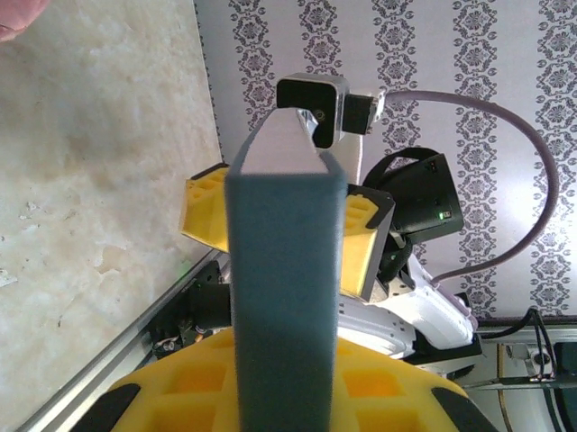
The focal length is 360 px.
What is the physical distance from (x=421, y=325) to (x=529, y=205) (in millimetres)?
426

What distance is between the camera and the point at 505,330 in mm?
695

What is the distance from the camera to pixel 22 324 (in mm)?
254

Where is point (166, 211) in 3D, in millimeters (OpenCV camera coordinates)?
(-152, -9, 463)

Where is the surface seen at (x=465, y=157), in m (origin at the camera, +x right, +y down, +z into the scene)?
(0.353, -0.118, 0.680)

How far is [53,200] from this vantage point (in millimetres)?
291

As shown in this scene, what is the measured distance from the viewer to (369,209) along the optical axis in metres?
0.19

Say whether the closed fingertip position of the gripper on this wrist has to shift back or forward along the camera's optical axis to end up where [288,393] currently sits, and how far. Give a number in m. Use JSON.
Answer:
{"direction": "back", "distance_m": 0.036}

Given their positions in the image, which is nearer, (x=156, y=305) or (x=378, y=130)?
(x=156, y=305)

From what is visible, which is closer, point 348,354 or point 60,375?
point 348,354

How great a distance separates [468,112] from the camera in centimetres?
65.7

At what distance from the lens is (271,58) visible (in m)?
0.69

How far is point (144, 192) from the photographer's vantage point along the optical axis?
41.8 centimetres

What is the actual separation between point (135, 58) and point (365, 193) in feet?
1.18

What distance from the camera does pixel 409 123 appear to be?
2.236ft

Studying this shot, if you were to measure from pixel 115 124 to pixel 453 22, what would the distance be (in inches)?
23.35

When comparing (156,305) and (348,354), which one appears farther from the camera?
(156,305)

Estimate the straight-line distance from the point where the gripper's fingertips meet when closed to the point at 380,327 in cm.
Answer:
41.5

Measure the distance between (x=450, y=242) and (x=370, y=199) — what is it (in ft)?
2.00

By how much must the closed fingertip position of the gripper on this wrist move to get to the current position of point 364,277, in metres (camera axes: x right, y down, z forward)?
(0.039, -0.005, 0.080)

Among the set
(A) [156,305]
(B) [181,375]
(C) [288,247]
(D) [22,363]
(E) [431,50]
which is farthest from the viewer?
(E) [431,50]

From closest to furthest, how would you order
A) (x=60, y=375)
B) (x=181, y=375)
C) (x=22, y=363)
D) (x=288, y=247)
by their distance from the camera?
(x=288, y=247), (x=181, y=375), (x=22, y=363), (x=60, y=375)

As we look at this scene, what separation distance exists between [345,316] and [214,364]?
1.338 feet

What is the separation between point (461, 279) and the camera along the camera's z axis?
0.75 metres

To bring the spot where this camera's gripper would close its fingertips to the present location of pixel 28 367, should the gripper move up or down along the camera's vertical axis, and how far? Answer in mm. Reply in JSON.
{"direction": "down", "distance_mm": 74}

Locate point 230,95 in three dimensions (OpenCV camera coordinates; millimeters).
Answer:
(-107, -254, 729)

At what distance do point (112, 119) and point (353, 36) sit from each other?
0.48 metres
